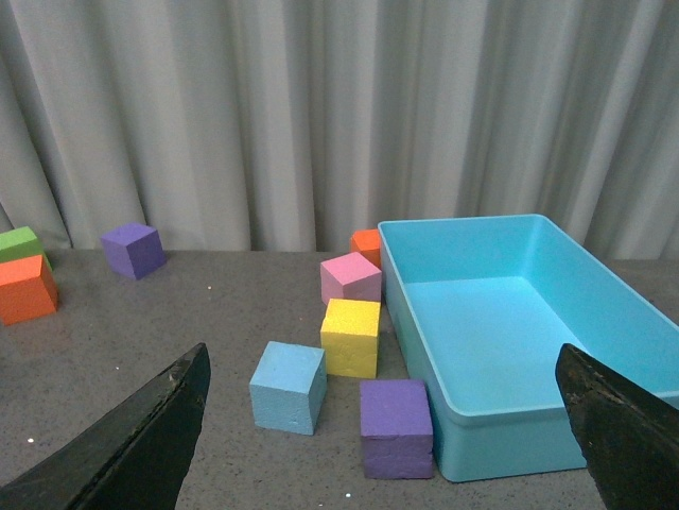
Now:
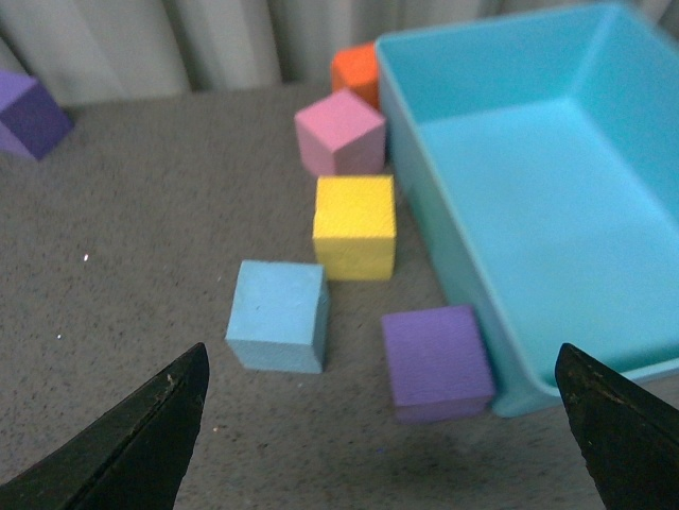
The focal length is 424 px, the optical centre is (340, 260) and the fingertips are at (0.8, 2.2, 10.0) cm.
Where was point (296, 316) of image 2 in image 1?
[300, 376]
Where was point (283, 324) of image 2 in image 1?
[290, 379]
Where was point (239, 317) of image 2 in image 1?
[261, 372]
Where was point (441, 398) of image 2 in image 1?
[395, 434]
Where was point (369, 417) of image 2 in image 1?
[344, 470]
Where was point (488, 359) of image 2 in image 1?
[430, 413]
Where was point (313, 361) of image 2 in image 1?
[307, 417]
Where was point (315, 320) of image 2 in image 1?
[313, 381]
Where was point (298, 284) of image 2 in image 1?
[305, 358]
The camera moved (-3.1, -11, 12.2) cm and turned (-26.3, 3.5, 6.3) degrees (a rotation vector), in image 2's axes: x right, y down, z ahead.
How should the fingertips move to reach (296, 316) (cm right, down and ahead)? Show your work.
In image 1: (300, 376)
Lens distortion: small
With the camera's turn undone = (300, 376) rotated by (26.3, -3.5, -6.3) degrees = (276, 183)
Parallax in y = 183 − 316 = -133 px
Pixels from centre = 183 − 260 = -77 px
Depth = (focal length × move down − pixels from centre × move ahead) ÷ parallax = (424 × (-11) − (-77) × 12.2) ÷ (-133) = (-4664 − (-939.4)) ÷ (-133) = -3724.6 ÷ (-133) = 28.0 cm
Right of the camera = (x − centre x) × depth ÷ focal length = (296 − 340) × 28.0 ÷ 424 = -2.9 cm
Down from the camera = (y − centre y) × depth ÷ focal length = (316 − 260) × 28.0 ÷ 424 = 3.7 cm
Offset = (right, down, depth) − fingertips = (-2.9, 3.7, 28.0) − (0.8, 2.2, 10.0) = (-3.7, 1.5, 18.0) cm
If I closed now, would that point be between the fingertips? no
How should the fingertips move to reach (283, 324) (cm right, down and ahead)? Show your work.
In image 1: (290, 379)
Lens distortion: small
With the camera's turn undone = (290, 379) rotated by (26.3, -3.5, -6.3) degrees = (267, 187)
Parallax in y = 187 − 324 = -137 px
Pixels from centre = 187 − 260 = -73 px
Depth = (focal length × move down − pixels from centre × move ahead) ÷ parallax = (424 × (-11) − (-73) × 12.2) ÷ (-137) = (-4664 − (-890.6)) ÷ (-137) = -3773.4 ÷ (-137) = 27.5 cm
Right of the camera = (x − centre x) × depth ÷ focal length = (283 − 340) × 27.5 ÷ 424 = -3.7 cm
Down from the camera = (y − centre y) × depth ÷ focal length = (324 − 260) × 27.5 ÷ 424 = 4.2 cm
Offset = (right, down, depth) − fingertips = (-3.7, 4.2, 27.5) − (0.8, 2.2, 10.0) = (-4.5, 2.0, 17.5) cm
If I closed now, would that point be between the fingertips? no
